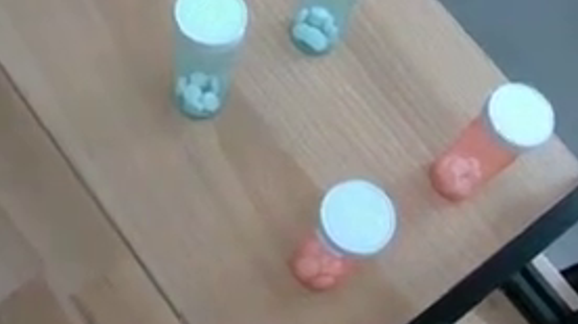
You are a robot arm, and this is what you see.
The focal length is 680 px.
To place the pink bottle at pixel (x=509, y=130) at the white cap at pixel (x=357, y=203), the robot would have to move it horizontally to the left in the image.
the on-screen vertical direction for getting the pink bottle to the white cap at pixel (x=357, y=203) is down
